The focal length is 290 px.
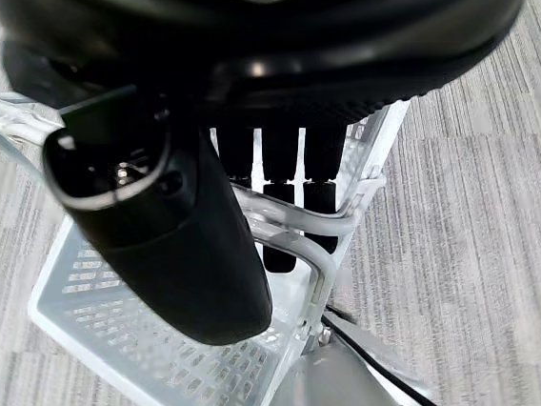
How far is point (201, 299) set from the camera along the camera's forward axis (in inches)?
2.72

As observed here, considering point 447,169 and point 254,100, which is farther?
point 447,169

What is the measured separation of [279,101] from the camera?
6.7cm

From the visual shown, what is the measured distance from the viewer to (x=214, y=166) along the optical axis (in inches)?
2.44

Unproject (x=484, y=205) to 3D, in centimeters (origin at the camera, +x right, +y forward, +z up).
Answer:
(45.3, 63.0, -0.6)

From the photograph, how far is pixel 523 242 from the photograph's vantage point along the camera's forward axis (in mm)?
594

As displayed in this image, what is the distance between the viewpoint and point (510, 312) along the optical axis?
0.552m

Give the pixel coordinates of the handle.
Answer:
(332, 225)

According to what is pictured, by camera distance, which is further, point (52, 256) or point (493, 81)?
point (493, 81)

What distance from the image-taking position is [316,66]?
6.2 cm

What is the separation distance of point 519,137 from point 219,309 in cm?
84.6

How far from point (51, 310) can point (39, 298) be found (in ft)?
0.057

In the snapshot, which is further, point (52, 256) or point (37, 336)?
point (37, 336)

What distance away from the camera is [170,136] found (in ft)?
0.182

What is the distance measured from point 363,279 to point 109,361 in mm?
487

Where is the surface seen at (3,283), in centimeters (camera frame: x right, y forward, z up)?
(-69.5, 70.9, -20.9)

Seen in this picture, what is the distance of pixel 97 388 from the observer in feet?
1.935

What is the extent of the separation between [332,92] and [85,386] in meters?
0.798
